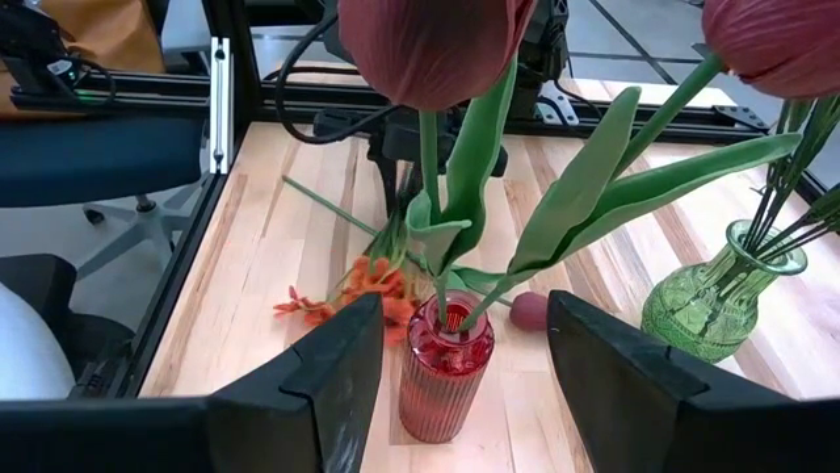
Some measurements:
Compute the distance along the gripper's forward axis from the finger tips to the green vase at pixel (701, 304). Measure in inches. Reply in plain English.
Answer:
Along where the gripper points, the separation between its tips and the green vase at pixel (701, 304) is 7.3 in.
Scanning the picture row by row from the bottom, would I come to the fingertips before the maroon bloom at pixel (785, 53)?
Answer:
Yes.
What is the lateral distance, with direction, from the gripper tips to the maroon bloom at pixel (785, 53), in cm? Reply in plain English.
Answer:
The left/right displacement of the maroon bloom at pixel (785, 53) relative to the tool tip is 5.5 cm right.
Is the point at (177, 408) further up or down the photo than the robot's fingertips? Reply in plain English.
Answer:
The point at (177, 408) is further down in the photo.
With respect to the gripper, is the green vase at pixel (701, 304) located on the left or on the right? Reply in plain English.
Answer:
From the hand's current position, the green vase at pixel (701, 304) is to the right.
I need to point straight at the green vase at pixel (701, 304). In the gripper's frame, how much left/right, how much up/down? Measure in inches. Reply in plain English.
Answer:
To center the green vase at pixel (701, 304) on the tool axis, the gripper moves 7.7 in right and 4.0 in down.
